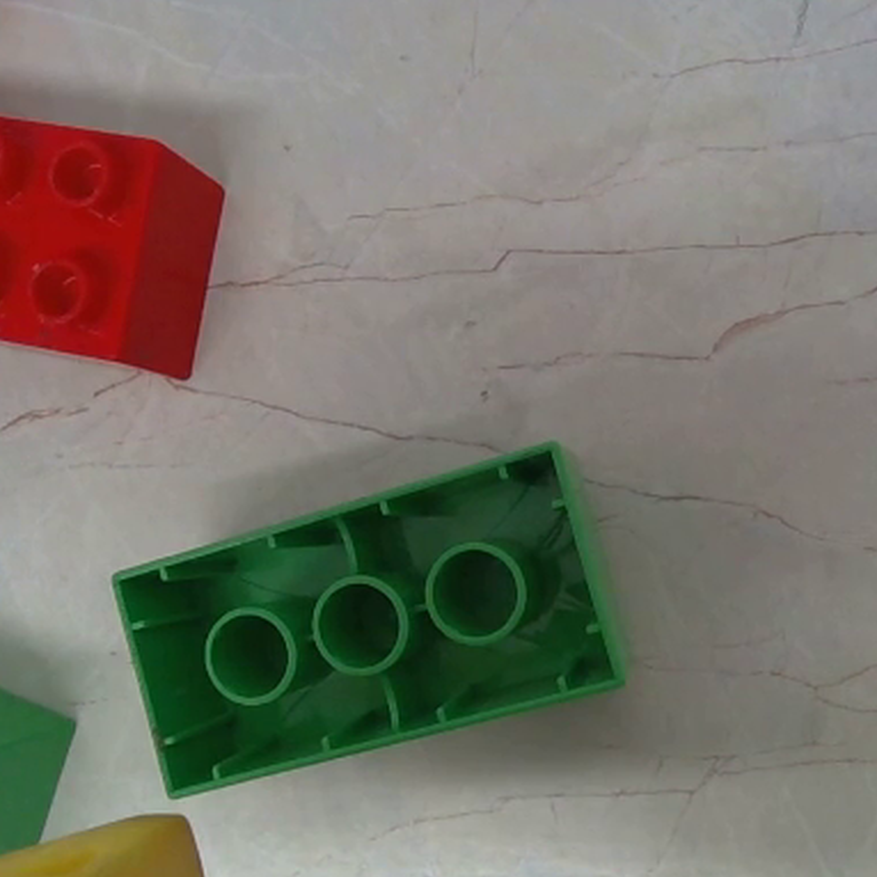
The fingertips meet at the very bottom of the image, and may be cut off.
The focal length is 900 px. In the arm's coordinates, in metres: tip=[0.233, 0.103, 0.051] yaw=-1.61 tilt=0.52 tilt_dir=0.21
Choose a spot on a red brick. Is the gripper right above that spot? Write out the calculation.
Red brick: at (14, 223)
Going straight down, the gripper lands at: (593, 770)
Offset right in the image ~ -0.078 m
Offset up in the image ~ 0.080 m
Image right, in the arm's axes = (cos(yaw), sin(yaw)) = (cos(-1.61), sin(-1.61)) = (-0.039, -0.999)
Image up, in the arm's axes = (-sin(yaw), cos(yaw)) = (0.999, -0.039)
Move = offset right * image right + offset up * image up = -0.078 * (-0.039, -0.999) + 0.080 * (0.999, -0.039) = (0.083, 0.075) m
Target = tip + move = (0.233, 0.103) + (0.083, 0.075) = (0.316, 0.178) m
Length of the move = sqrt(0.083**2 + 0.075**2) = 0.112 m
Lined up (within 0.02 m)? 0.112 >= 0.02, so no
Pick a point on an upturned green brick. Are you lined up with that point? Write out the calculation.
Upturned green brick: at (369, 617)
Going straight down, the gripper lands at: (593, 770)
Offset right in the image ~ -0.029 m
Offset up in the image ~ 0.024 m
Image right, in the arm's axes = (cos(yaw), sin(yaw)) = (cos(-1.61), sin(-1.61)) = (-0.039, -0.999)
Image up, in the arm's axes = (-sin(yaw), cos(yaw)) = (0.999, -0.039)
Move = offset right * image right + offset up * image up = -0.029 * (-0.039, -0.999) + 0.024 * (0.999, -0.039) = (0.025, 0.028) m
Target = tip + move = (0.233, 0.103) + (0.025, 0.028) = (0.258, 0.131) m
Length of the move = sqrt(0.025**2 + 0.028**2) = 0.038 m
Lined up (within 0.02 m)? 0.038 >= 0.02, so no
